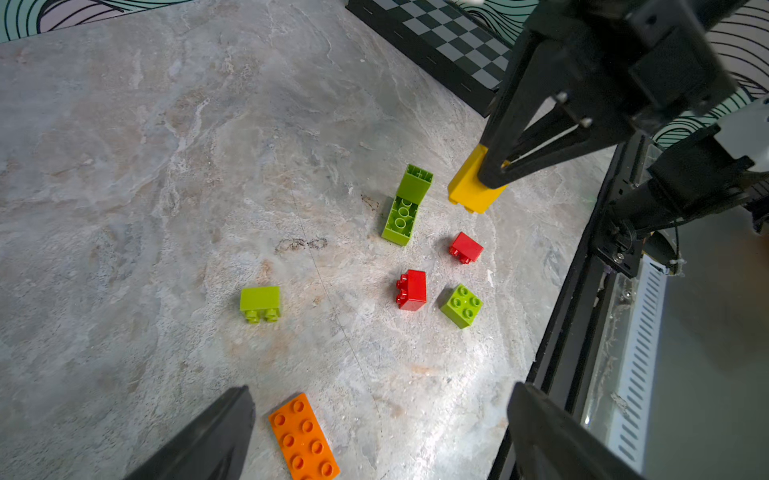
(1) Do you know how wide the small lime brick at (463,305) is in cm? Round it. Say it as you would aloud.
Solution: Three centimetres.
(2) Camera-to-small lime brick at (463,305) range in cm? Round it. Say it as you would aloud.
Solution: Twenty-nine centimetres.
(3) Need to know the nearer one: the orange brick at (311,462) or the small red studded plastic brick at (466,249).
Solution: The orange brick.
